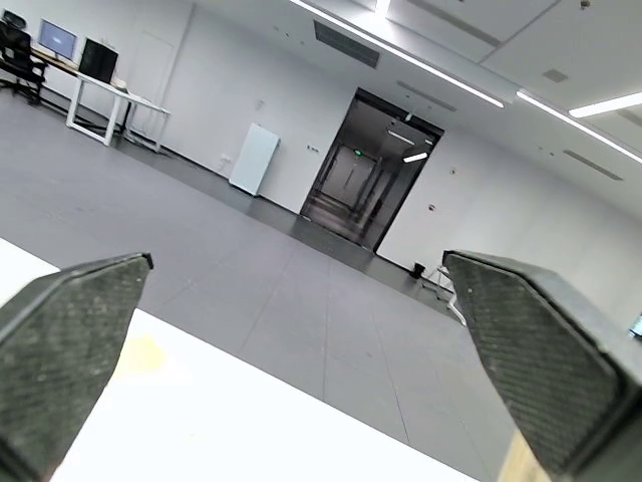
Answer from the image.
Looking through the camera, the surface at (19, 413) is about 0.051 metres away.
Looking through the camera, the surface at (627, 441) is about 0.045 metres away.
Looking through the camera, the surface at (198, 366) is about 0.383 metres away.
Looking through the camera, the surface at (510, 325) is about 0.068 metres away.
